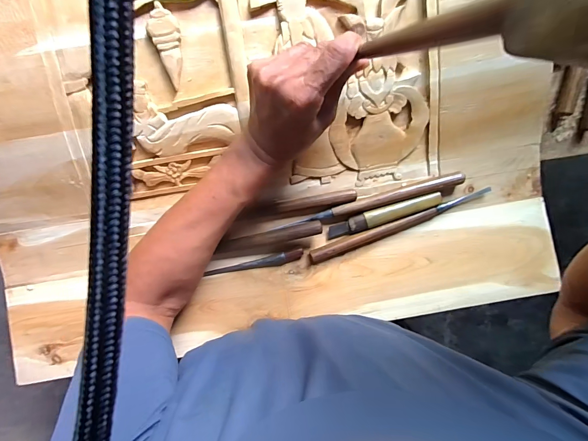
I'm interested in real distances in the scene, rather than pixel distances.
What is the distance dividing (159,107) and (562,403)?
45.4 centimetres

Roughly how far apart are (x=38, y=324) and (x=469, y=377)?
505 mm

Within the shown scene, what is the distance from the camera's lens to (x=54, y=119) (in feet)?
1.159

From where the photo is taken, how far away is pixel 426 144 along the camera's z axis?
1.409 ft

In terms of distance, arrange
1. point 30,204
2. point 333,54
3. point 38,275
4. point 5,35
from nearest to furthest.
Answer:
1. point 333,54
2. point 5,35
3. point 30,204
4. point 38,275

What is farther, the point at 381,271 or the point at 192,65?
the point at 381,271

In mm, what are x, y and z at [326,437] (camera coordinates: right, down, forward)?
(22, 152, 237)

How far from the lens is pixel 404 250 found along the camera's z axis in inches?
17.97

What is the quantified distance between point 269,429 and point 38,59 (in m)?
0.410

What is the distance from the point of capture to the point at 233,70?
1.180ft

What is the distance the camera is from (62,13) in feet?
1.049

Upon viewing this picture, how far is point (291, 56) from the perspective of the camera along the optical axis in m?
0.307

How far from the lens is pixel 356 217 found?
1.426 feet

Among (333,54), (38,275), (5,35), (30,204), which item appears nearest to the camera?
(333,54)

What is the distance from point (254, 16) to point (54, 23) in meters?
0.203

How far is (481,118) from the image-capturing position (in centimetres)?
42.0

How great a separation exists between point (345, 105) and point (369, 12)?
0.095 metres

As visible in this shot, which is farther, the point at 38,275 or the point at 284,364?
the point at 38,275

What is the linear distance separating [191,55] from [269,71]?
0.383 feet

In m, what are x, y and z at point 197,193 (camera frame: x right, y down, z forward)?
(-0.105, -0.029, 0.357)

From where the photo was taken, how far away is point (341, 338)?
1.159 ft

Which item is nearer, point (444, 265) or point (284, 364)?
point (284, 364)

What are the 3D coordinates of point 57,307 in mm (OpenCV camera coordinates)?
(-307, 112, 412)
